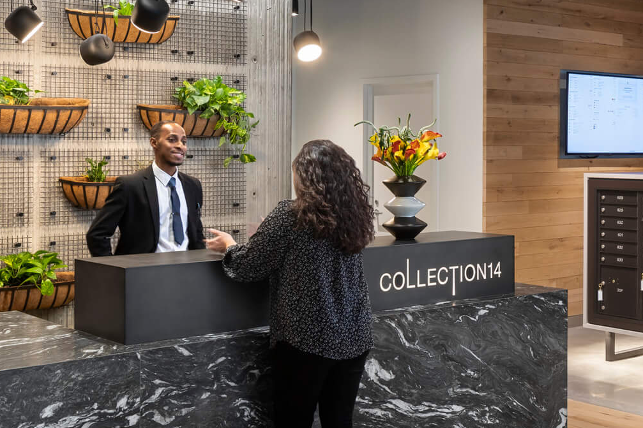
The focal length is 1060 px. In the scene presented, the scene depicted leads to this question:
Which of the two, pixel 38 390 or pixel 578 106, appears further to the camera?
pixel 578 106

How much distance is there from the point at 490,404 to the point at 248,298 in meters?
1.31

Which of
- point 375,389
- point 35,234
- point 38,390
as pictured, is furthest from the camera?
point 35,234

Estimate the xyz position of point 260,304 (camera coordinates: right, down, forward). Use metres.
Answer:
(-0.22, 0.33, 3.89)

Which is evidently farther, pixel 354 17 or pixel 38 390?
pixel 354 17

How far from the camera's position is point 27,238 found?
584 cm

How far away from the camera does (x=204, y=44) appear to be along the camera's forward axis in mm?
6473

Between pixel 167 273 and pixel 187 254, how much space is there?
1.03 feet

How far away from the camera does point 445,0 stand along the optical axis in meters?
8.19

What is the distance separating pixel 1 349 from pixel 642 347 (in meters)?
5.25

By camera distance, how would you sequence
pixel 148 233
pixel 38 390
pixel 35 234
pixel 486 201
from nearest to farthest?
pixel 38 390
pixel 148 233
pixel 35 234
pixel 486 201

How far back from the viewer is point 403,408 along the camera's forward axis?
421cm

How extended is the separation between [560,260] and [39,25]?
4.73 meters

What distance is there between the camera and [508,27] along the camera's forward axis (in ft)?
26.3

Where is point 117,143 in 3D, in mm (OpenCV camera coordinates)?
(-1161, -404, 6125)

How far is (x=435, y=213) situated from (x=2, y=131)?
3864mm

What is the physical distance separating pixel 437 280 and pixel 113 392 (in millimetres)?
1549

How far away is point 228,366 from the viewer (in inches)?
147

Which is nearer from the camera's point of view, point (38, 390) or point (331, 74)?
point (38, 390)

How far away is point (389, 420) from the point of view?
418 centimetres

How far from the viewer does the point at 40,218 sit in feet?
19.3

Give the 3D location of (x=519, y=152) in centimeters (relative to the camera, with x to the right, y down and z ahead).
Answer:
(154, -47, 812)

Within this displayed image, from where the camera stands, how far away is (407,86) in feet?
28.2
